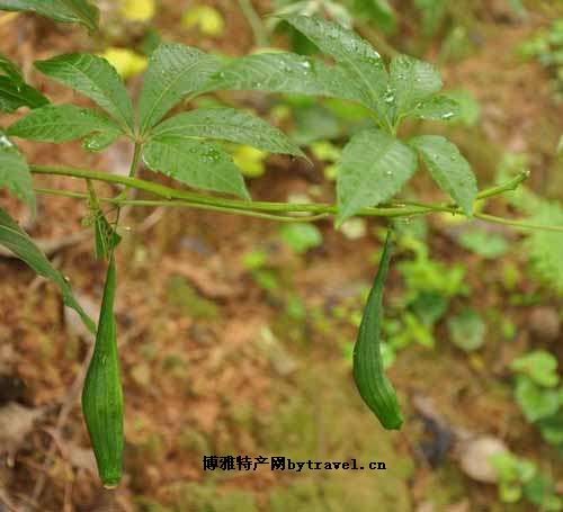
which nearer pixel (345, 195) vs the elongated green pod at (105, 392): Pixel (345, 195)
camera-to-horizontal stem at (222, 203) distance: 43.2 centimetres
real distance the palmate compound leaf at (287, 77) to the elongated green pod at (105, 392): 15.9 centimetres
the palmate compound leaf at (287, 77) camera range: 39.5 centimetres
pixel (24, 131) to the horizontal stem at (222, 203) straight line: 9.2 centimetres
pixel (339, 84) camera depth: 40.0 centimetres
